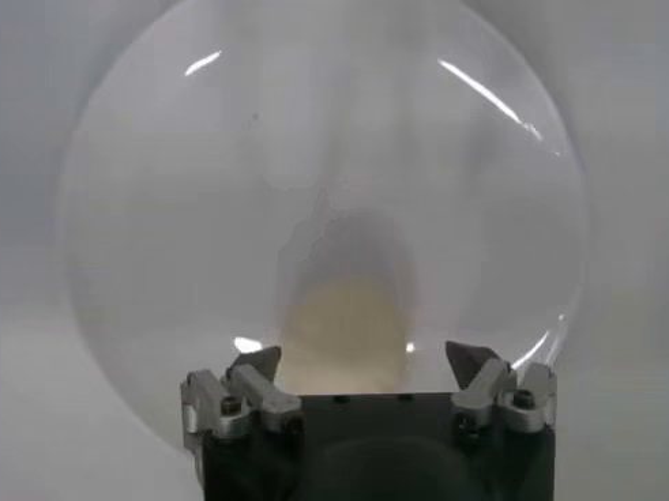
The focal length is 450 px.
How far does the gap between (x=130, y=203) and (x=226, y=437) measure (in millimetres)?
193

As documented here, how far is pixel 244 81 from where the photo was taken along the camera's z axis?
0.941 feet

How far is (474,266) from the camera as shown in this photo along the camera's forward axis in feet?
0.956

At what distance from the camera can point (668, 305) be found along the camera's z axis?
30.0 centimetres

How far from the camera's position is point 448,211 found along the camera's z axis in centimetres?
29.3

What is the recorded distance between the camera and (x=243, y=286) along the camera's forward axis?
0.291 meters

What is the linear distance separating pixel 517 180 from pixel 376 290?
11.6cm

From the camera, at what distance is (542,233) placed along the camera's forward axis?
0.939 feet

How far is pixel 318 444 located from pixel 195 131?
21.7 centimetres

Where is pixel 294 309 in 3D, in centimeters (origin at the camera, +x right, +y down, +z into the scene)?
(-2.5, 3.8, 29.1)

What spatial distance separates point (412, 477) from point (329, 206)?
0.196 m

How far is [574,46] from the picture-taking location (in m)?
0.304

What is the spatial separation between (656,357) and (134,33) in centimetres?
41.4

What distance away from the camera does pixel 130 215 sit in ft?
0.934

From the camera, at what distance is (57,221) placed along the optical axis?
0.294m

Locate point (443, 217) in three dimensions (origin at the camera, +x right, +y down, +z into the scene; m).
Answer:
(0.072, -0.022, 0.293)

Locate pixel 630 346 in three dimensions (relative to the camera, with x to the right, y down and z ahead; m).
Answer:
(0.205, 0.066, 0.299)

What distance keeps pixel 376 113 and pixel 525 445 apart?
220mm
